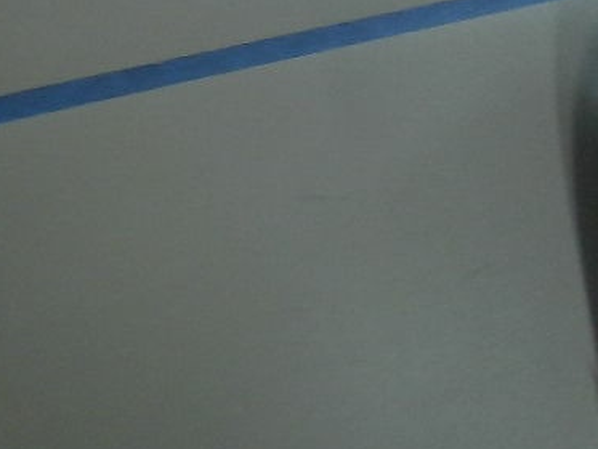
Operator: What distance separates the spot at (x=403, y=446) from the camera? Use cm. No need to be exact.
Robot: Maybe 33 cm.
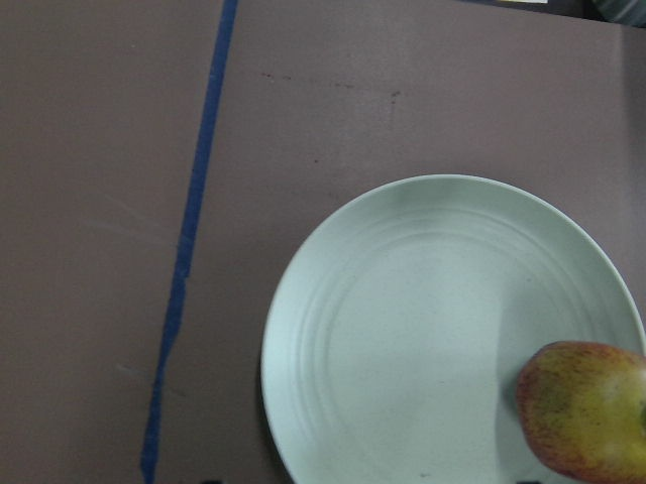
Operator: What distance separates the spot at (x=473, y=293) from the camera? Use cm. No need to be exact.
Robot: Maybe 30 cm.
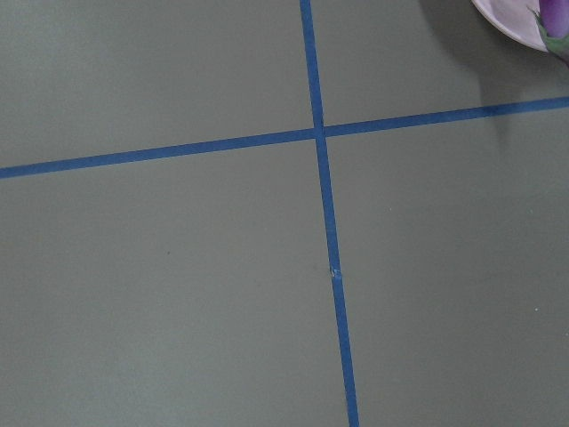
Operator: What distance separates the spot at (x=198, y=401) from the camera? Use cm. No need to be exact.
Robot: Maybe 41 cm.
